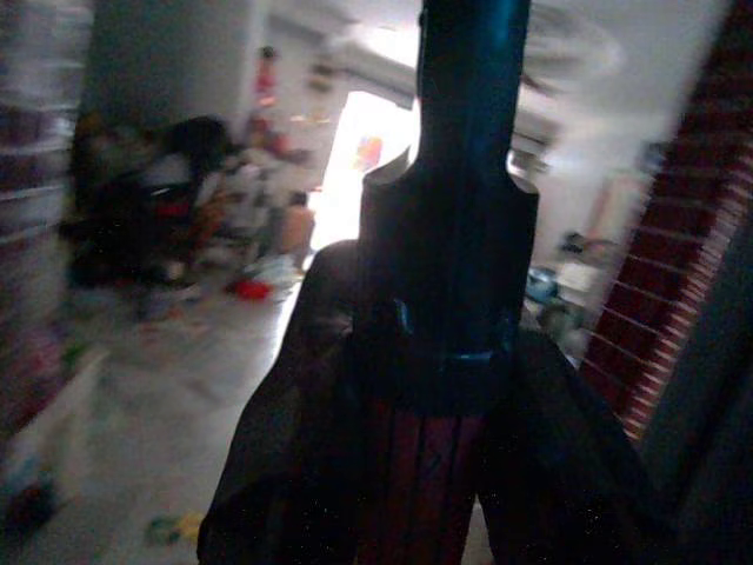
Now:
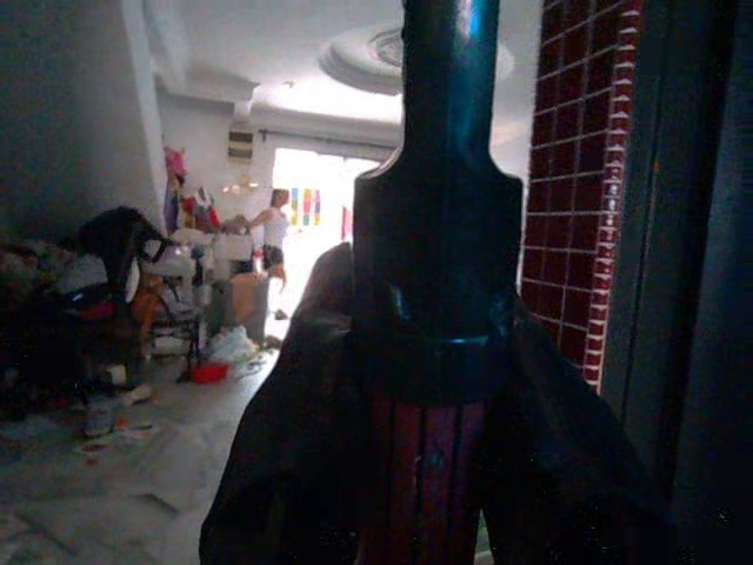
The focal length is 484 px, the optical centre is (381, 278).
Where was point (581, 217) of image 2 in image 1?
[684, 239]
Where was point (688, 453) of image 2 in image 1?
[715, 455]
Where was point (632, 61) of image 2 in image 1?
out of view
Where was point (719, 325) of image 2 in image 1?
out of view
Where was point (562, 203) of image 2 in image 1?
[668, 222]
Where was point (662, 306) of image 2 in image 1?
[732, 331]
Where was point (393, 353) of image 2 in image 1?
on the gripper
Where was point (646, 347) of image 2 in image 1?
[706, 361]
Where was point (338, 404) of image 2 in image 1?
on the gripper
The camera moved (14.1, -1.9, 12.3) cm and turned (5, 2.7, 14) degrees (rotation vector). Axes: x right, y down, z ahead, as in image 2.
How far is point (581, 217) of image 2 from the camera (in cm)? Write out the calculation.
Match in image 1: (684, 239)
Lens distortion: small
Without the rotation = (684, 239) rotated by (-5, -2.7, -14) degrees = (638, 215)
Parallax in x = 638 - 581 = 57 px
Pixels from centre = 638 - 381 = 257 px
Depth = (focal length * move right - pixels from centre * move ahead) / parallax = (484 * 14.1 - 257 * 12.3) / 57 = (6824.4 - 3161.1) / 57 = 3663.3 / 57 = 64.3 cm
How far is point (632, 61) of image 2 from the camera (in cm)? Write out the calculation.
Match in image 1: out of view, so can't triangulate
Depth by eye ≈ 56.0 cm
